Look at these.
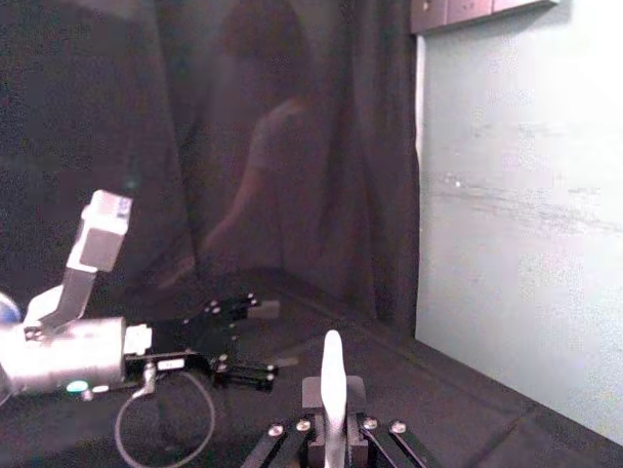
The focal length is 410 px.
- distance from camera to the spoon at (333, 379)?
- Approximately 143mm
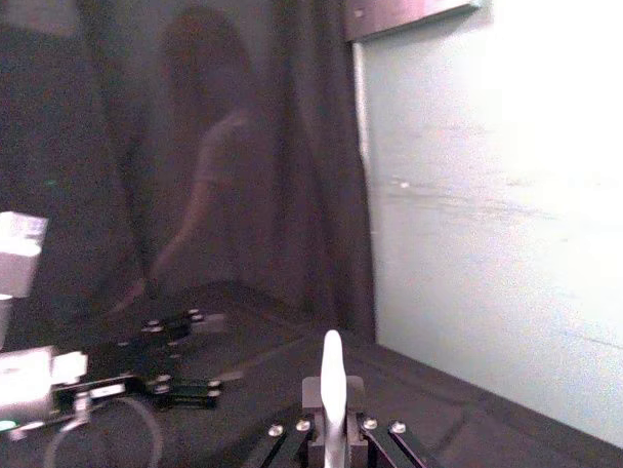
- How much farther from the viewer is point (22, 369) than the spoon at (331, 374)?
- Approximately 156mm
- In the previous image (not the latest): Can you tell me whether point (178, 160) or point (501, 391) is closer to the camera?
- Point (501, 391)
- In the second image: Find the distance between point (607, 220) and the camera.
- Approximately 585mm
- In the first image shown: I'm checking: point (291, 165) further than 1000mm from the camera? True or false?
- False
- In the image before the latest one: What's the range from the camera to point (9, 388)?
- Approximately 307mm
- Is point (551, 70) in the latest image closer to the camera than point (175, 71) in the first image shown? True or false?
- True
